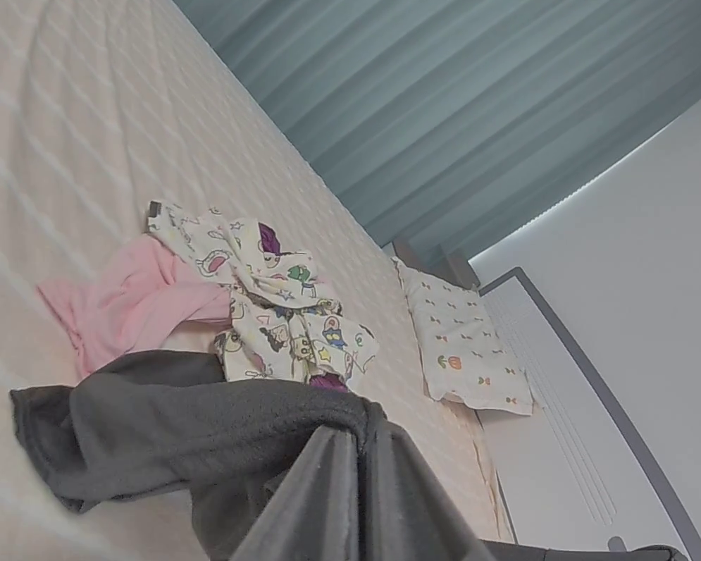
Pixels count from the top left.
Is point (540, 239) less than 3 m from the camera?
Yes

Is point (616, 376) less than 1.9 m from the camera?
Yes

Is point (337, 130) less than 3.7 m from the camera?
Yes

Is point (290, 114) less than 1.2 m from the camera?
No

Is point (620, 39) less than 0.7 m from the camera?
No

